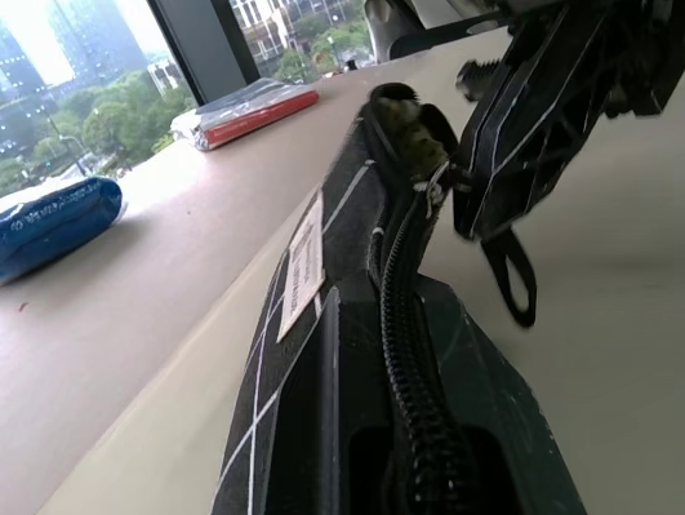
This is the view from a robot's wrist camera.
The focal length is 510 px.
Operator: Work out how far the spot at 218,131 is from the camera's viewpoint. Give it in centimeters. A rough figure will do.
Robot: Roughly 62cm
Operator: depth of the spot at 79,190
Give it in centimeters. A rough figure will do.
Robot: Roughly 48cm
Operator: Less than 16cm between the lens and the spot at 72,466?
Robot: No
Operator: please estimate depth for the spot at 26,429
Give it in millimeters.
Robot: Roughly 248mm
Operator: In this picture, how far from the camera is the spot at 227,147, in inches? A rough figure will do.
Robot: Roughly 24in
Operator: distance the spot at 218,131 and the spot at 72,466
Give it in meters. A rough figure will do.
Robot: Roughly 0.47m
